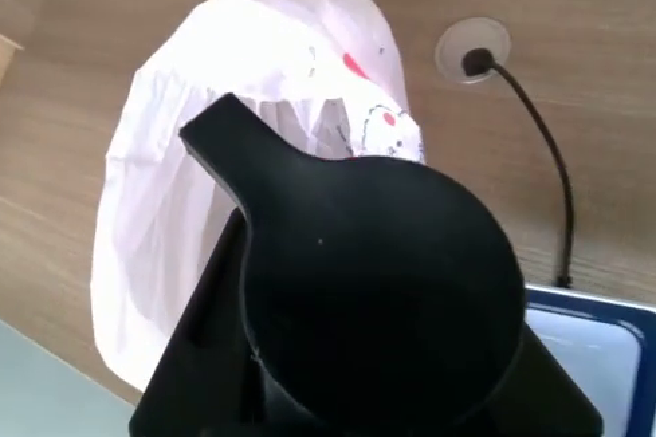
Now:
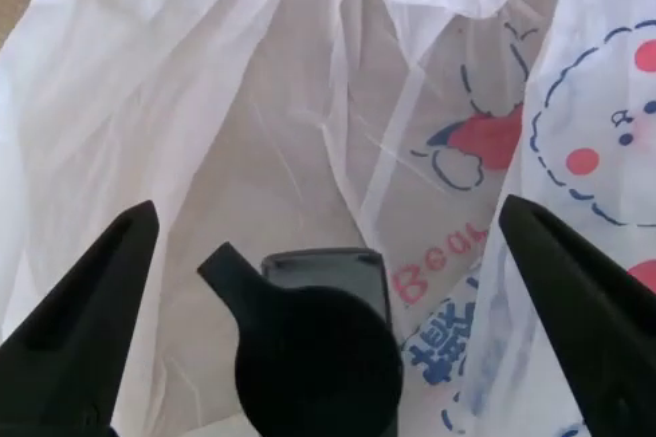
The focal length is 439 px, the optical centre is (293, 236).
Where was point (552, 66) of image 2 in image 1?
[357, 129]
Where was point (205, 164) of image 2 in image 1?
[209, 224]
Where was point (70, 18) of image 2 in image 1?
[125, 177]
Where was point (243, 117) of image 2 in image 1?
[224, 192]
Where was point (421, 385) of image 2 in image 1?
hidden
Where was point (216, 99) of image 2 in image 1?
[207, 187]
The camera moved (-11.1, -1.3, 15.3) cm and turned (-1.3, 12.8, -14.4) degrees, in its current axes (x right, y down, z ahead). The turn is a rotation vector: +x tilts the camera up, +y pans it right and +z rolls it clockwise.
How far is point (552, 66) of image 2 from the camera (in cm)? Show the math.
Same point in image 1: (357, 129)
Lens distortion: small
With the camera's turn undone = (357, 129) rotated by (1.3, -12.8, 14.4) degrees = (285, 127)
Shift in x = 285 - 552 = -267 px
Pixels from centre = 285 - 293 = -8 px
Depth = (focal length * move right - pixels from centre * move ahead) / shift = (439 * (-11.1) - (-8) * 15.3) / (-267) = (-4872.9 - (-122.4)) / (-267) = -4750.5 / (-267) = 17.8 cm
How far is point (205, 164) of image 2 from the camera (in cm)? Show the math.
Same point in image 1: (209, 224)
Lens distortion: small
With the camera's turn undone = (209, 224) rotated by (1.3, -12.8, 14.4) degrees = (109, 178)
Shift in x = 109 - 205 = -96 px
Pixels from centre = 109 - 293 = -184 px
Depth = (focal length * move right - pixels from centre * move ahead) / shift = (439 * (-11.1) - (-184) * 15.3) / (-96) = (-4872.9 - (-2815.2)) / (-96) = -2057.7 / (-96) = 21.4 cm
